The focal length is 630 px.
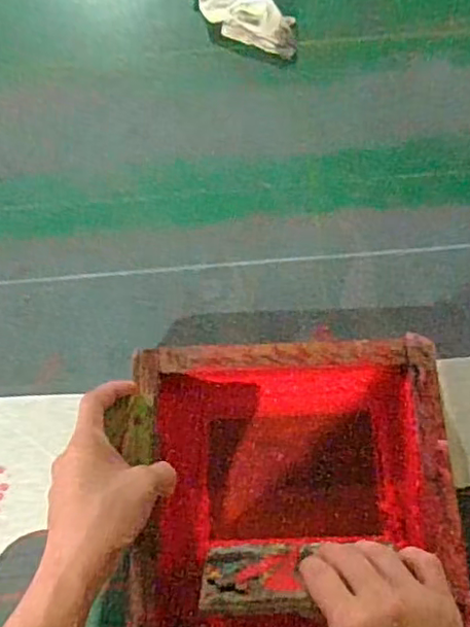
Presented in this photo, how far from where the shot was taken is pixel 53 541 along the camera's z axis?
0.403m

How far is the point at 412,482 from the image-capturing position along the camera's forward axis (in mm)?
502

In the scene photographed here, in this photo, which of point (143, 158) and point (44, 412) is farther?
point (143, 158)

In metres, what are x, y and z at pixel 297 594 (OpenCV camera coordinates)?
(0.040, 0.177, 0.389)

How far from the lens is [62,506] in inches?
16.46

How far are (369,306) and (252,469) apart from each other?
188mm

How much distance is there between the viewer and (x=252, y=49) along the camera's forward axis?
0.707 meters

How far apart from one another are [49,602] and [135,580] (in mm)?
107

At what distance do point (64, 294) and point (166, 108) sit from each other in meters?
0.236

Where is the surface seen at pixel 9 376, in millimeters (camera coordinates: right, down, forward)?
(-204, 57, 577)

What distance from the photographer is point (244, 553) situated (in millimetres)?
466

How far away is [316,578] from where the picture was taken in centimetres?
39.1

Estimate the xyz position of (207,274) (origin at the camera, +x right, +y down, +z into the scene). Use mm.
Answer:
(-26, -37, 600)

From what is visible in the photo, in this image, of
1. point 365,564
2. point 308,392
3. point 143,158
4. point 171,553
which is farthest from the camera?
point 143,158

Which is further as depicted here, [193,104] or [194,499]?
[193,104]

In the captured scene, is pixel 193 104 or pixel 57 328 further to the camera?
pixel 193 104

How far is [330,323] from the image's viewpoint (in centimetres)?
58.9

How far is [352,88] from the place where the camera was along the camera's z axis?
26.84 inches

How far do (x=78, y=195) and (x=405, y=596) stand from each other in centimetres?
48.0

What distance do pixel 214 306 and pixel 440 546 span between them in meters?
0.281

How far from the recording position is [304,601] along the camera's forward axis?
1.266 ft

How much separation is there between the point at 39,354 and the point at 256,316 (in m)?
0.202

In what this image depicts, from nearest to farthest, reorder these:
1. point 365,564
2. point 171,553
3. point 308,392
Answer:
point 365,564, point 171,553, point 308,392
